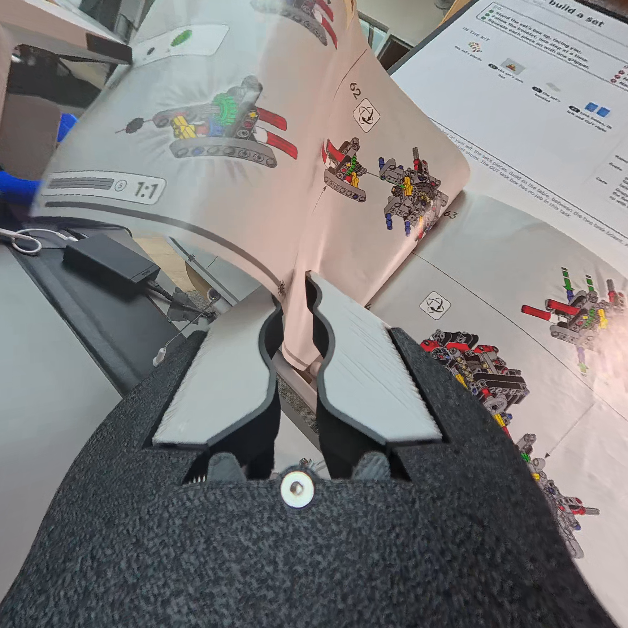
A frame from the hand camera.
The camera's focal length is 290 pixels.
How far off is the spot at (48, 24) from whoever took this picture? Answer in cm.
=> Seen from the camera, the spot at (48, 24) lies at a depth of 10 cm.
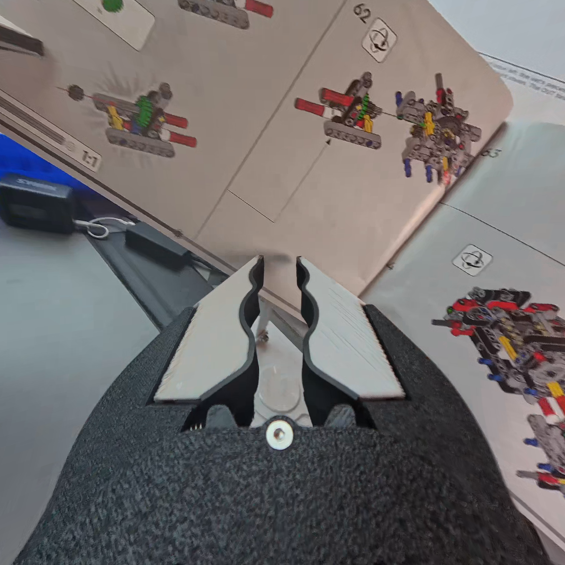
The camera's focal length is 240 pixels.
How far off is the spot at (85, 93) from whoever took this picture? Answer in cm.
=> Seen from the camera, the spot at (85, 93) lies at a depth of 13 cm.
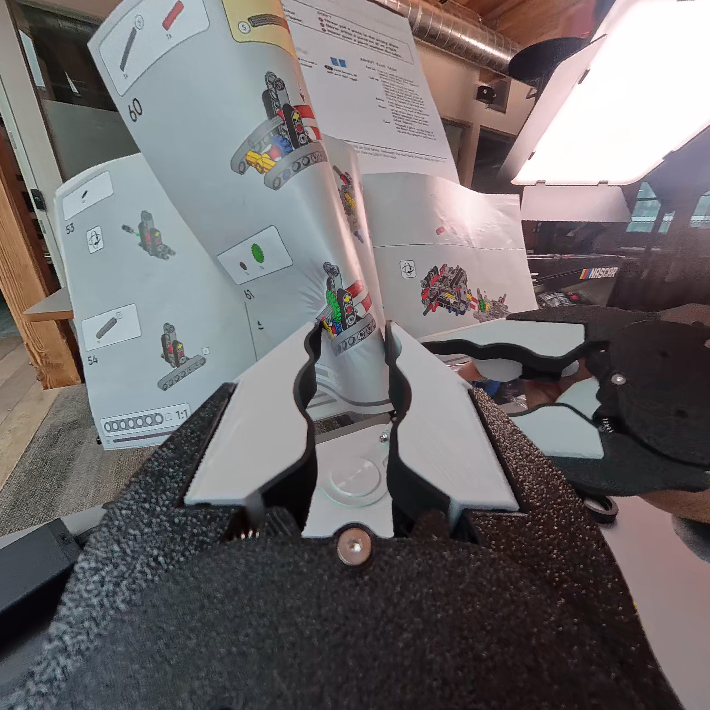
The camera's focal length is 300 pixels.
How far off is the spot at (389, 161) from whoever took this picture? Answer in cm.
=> Seen from the camera, the spot at (389, 161) lies at a depth of 31 cm.
